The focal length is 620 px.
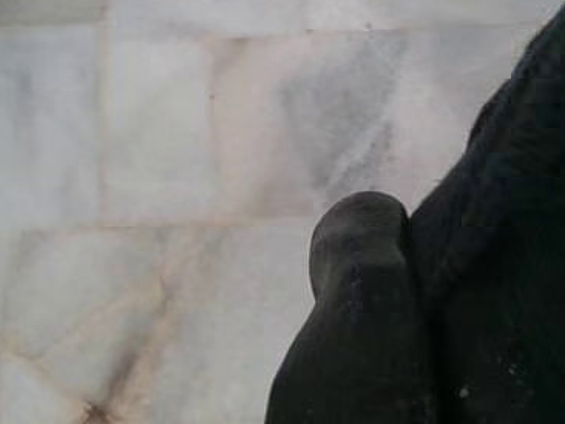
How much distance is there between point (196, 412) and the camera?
691mm

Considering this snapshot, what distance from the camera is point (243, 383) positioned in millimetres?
689

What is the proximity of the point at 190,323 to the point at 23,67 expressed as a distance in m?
0.42

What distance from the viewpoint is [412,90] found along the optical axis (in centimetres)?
74.0

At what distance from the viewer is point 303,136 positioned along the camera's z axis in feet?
2.46

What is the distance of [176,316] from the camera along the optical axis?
72.3cm

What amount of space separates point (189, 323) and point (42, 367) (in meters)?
0.17

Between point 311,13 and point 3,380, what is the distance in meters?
0.57

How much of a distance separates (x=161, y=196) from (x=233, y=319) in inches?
6.91

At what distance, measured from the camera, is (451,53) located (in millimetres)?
744

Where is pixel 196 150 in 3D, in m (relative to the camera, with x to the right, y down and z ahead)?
(-0.102, -0.074, 0.773)

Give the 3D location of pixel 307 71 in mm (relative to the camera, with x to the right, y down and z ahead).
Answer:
(33, -174, 773)

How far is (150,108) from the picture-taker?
80.1 centimetres

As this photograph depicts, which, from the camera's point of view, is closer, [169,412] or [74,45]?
[169,412]

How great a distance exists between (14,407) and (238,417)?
0.832ft

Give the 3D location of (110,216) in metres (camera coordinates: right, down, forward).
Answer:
(-0.203, 0.006, 0.771)

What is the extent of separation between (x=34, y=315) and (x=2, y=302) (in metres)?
0.04

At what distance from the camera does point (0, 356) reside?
0.75 meters

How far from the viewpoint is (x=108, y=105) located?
813 mm
